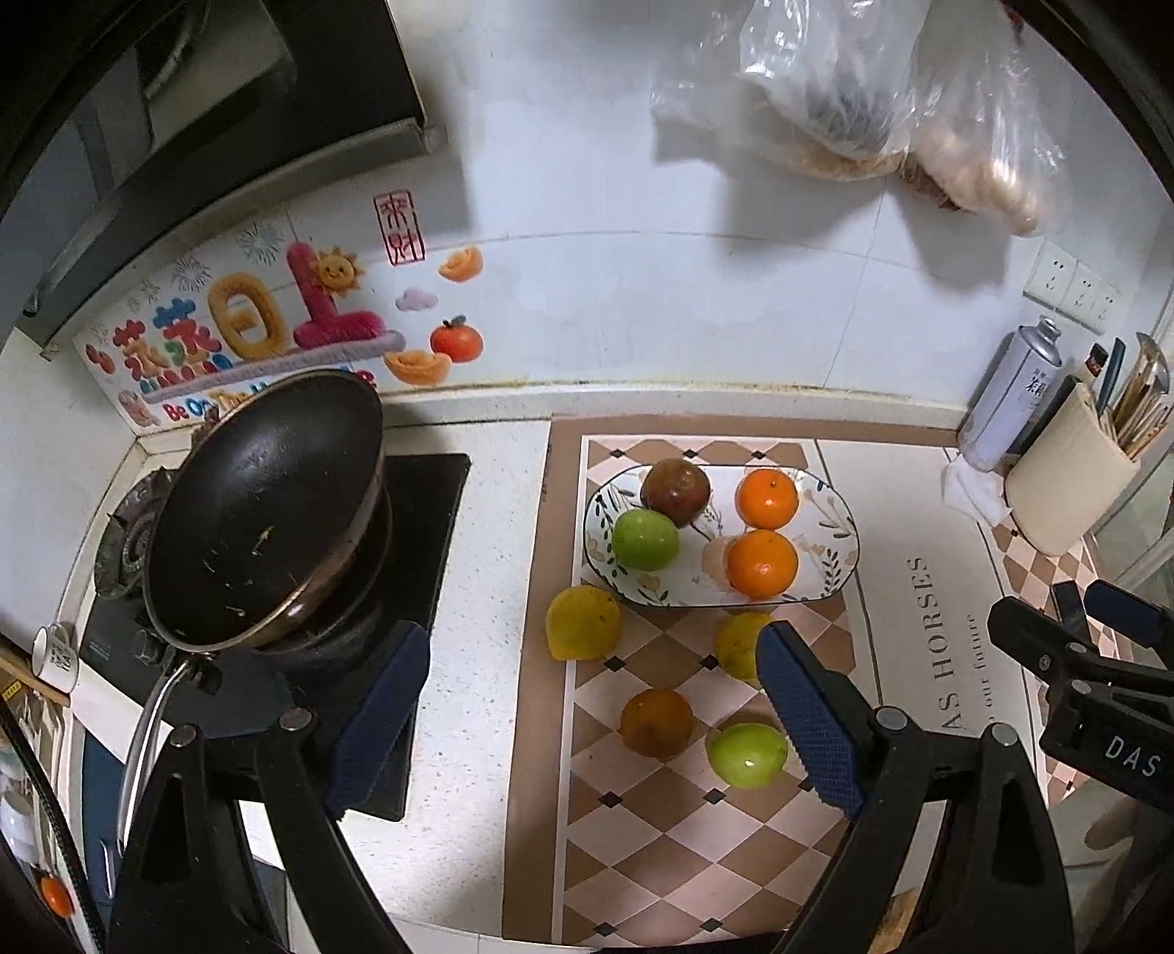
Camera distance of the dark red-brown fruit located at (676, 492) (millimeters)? The depth is 401 millimeters.
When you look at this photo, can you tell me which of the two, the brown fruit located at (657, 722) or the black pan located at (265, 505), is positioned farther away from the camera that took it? The black pan is further.
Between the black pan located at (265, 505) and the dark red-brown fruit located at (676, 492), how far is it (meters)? Best guess: 0.441 meters.
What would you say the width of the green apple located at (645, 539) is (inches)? 2.3 inches wide.
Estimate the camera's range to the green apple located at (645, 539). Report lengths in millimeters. Roughly 379 millimeters from the viewpoint.
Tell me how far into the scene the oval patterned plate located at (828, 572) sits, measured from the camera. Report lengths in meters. That's 0.392 meters.
